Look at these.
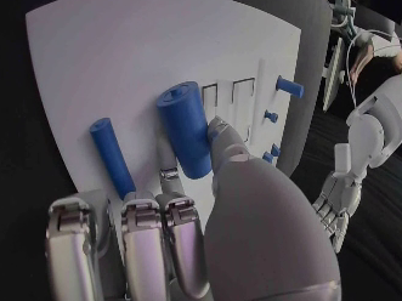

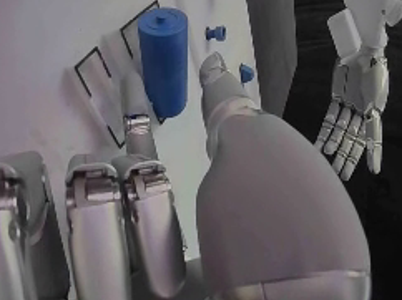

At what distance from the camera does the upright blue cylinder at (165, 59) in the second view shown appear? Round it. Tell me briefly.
It's 5 inches away.
